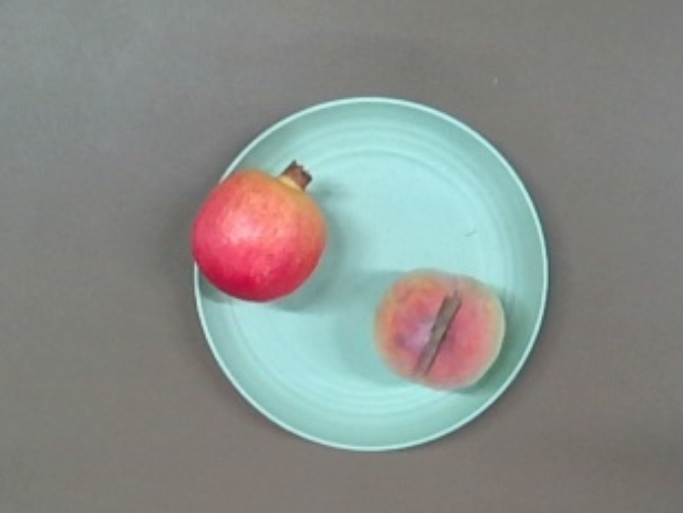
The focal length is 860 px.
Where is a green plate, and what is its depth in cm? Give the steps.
Location: (414, 191)
Edge pixels: (321, 444), (428, 109)
Apparent size = √((428 - 321)² + (444 - 109)²) = 352 px
Real size ≈ 22.8 cm
Depth = focal length · real size / apparent size = 860 · 22.8 / 352 = 55.7 cm
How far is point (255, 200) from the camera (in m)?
0.504
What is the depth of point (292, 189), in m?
0.520
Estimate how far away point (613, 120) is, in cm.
54.8
